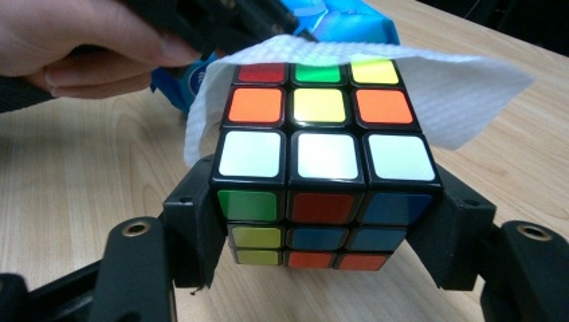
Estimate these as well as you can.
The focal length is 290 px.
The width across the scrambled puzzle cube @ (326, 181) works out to 5.6cm.
